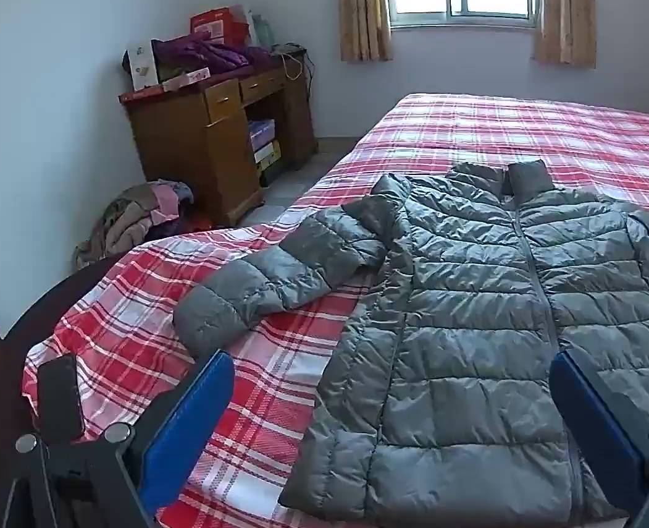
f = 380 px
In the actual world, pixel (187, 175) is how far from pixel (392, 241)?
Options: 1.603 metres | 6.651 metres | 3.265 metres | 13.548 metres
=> 1.603 metres
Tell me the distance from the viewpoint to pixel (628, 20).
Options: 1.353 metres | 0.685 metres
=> 1.353 metres
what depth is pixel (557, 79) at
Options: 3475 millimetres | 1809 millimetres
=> 1809 millimetres
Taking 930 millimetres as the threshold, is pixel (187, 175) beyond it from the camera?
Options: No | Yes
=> Yes
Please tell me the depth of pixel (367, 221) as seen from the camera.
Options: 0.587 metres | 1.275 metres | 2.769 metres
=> 0.587 metres
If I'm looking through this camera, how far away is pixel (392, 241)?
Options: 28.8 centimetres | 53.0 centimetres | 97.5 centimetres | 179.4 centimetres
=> 53.0 centimetres
